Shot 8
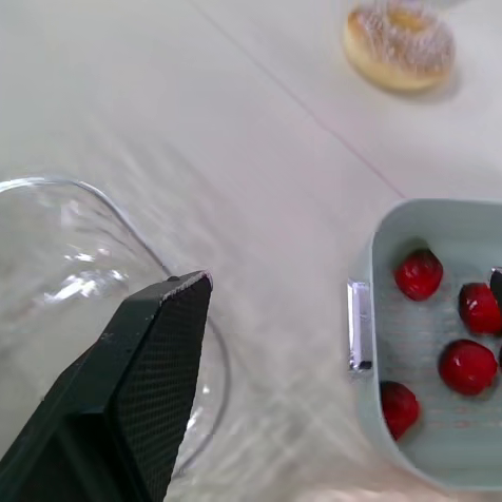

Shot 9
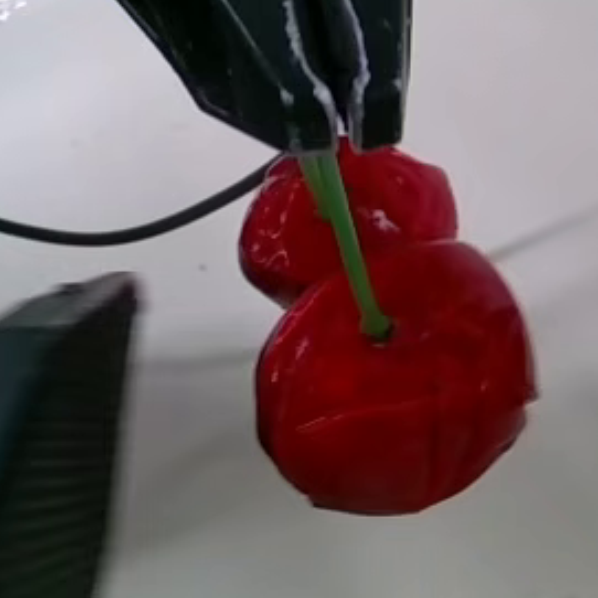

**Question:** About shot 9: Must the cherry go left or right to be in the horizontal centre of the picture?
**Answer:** left

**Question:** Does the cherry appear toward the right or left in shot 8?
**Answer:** right

